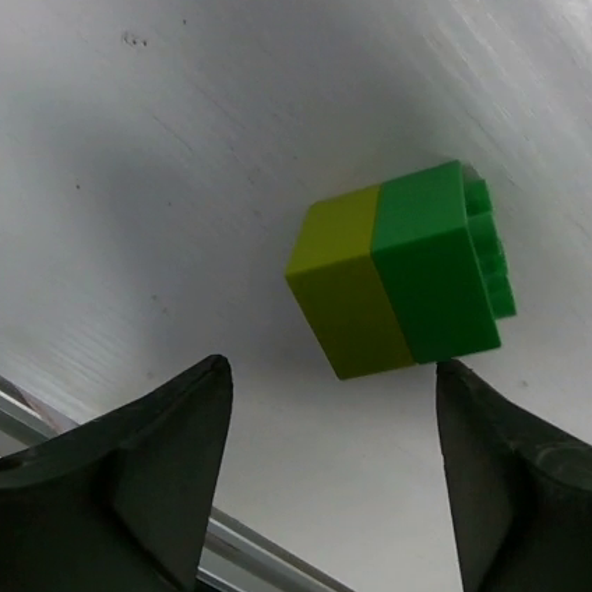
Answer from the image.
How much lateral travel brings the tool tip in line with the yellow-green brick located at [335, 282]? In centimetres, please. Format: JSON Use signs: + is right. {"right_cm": 0.2}
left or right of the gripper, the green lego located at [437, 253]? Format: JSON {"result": "right"}
